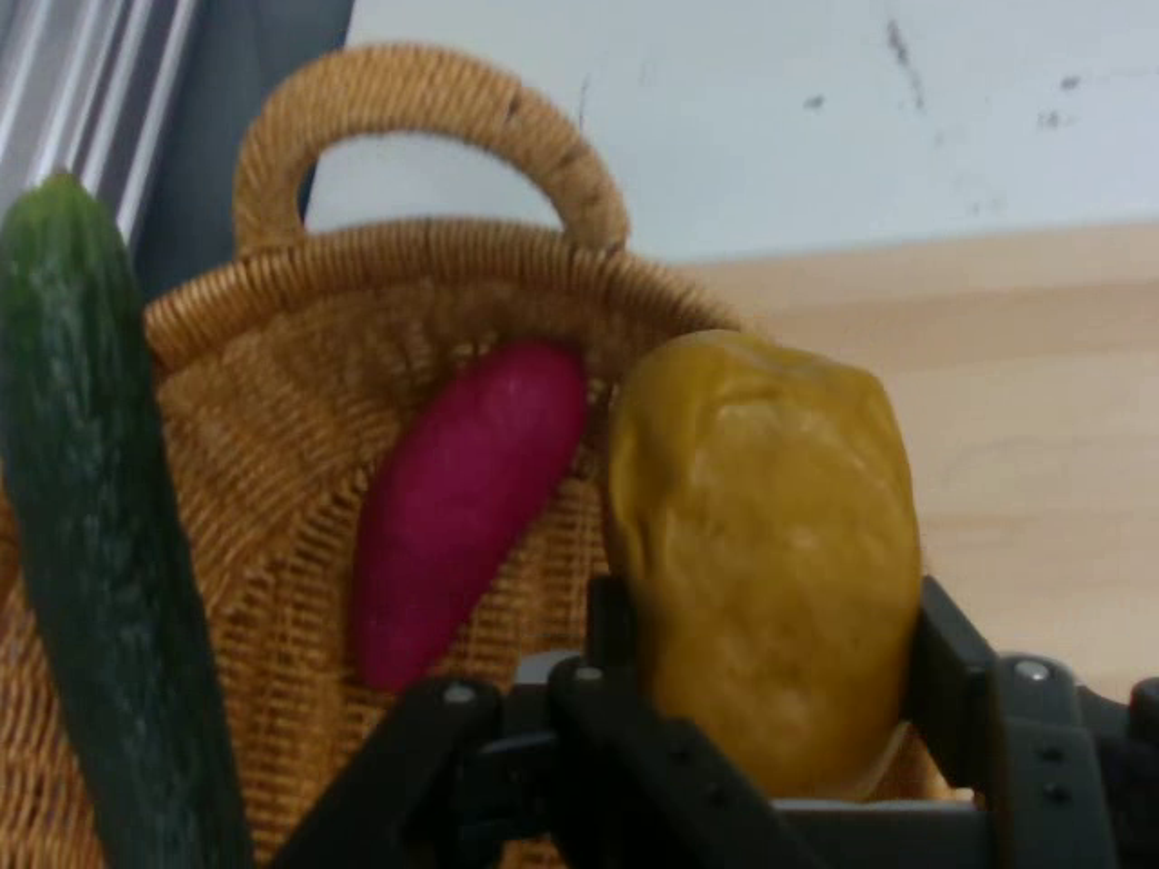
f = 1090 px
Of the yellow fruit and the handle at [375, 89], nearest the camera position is the yellow fruit.
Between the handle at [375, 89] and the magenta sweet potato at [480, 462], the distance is 0.098 m.
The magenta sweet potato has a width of 0.042 m.
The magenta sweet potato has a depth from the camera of 0.296 m.
